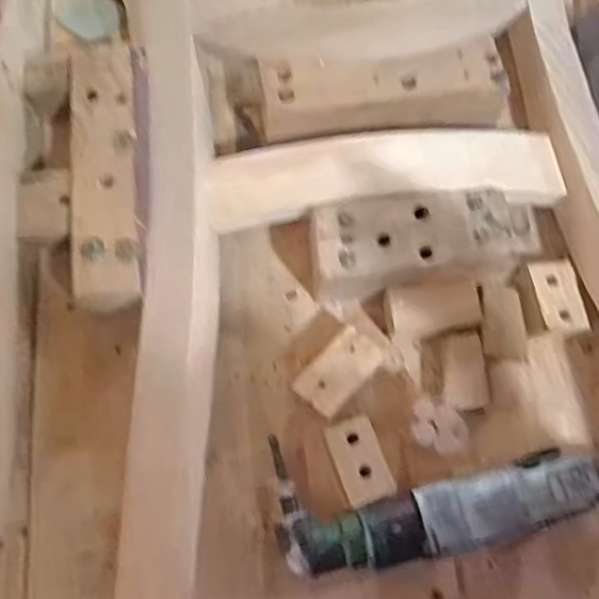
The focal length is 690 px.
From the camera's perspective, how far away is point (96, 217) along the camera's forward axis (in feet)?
1.686

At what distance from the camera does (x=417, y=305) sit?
533 millimetres

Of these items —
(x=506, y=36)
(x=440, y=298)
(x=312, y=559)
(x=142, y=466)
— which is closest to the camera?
(x=142, y=466)

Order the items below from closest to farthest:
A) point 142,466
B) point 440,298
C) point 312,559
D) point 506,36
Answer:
point 142,466, point 312,559, point 440,298, point 506,36

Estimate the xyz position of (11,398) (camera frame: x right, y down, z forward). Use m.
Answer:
(-0.205, 0.069, 0.489)

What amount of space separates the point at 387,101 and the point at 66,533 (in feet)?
1.351

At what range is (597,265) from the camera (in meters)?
0.533

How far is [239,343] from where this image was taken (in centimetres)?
55.3

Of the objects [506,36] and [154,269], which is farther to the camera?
[506,36]

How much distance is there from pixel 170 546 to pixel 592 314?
35.0 cm

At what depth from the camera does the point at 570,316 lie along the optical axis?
53.7 cm

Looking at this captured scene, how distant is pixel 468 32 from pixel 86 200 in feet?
1.132

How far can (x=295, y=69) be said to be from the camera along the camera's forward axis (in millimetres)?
558

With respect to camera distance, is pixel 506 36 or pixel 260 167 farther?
pixel 506 36

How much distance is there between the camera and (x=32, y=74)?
1.834 feet

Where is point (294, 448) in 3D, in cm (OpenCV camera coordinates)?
(-0.4, 11.0, 53.2)

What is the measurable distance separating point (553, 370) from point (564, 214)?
0.126 metres

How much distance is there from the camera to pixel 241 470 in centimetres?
52.8

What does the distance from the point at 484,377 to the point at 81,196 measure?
0.338 m

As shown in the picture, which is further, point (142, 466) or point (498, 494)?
point (498, 494)

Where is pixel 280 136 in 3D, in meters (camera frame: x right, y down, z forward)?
(-0.016, -0.134, 0.554)

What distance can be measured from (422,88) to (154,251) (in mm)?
252

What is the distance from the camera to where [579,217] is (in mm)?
549
